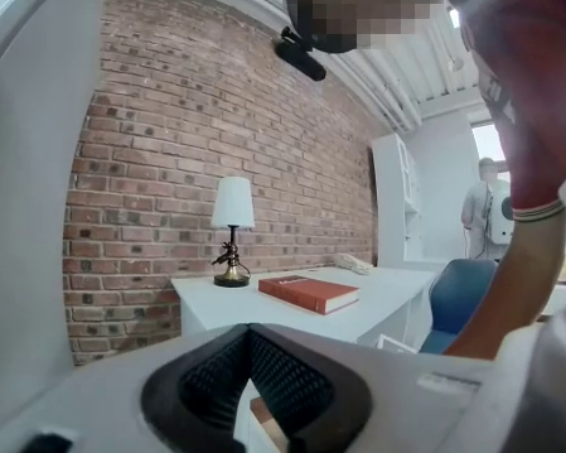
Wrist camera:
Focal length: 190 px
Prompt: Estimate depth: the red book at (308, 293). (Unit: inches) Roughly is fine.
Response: Approx. 19in

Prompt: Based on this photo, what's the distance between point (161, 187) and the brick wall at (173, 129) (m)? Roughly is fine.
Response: Approx. 0.26m

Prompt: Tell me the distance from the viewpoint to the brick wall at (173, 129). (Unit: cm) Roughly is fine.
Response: Approx. 66cm

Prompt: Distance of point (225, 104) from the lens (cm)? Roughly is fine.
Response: Approx. 83cm

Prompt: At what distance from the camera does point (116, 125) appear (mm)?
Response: Approx. 504mm

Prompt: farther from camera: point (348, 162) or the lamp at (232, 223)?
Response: Point (348, 162)

